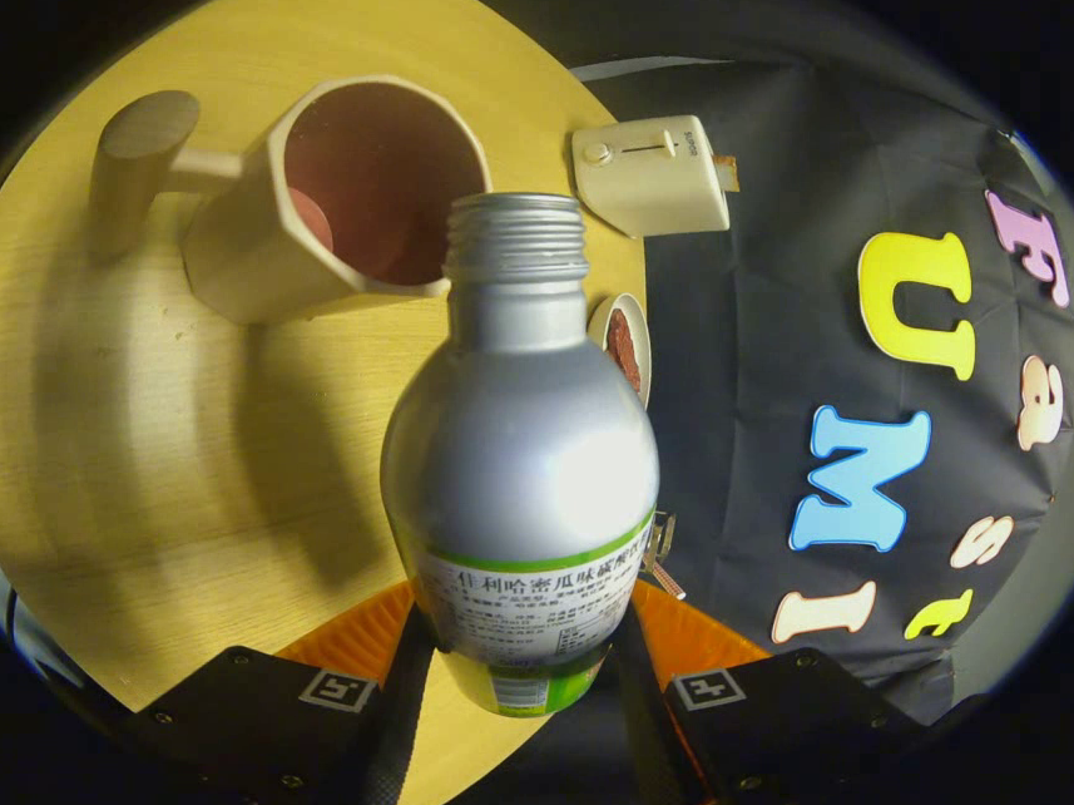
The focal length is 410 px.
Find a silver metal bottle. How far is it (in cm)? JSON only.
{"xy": [521, 454], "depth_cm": 7.2}
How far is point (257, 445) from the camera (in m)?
0.207
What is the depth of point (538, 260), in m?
0.072
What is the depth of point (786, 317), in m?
0.620
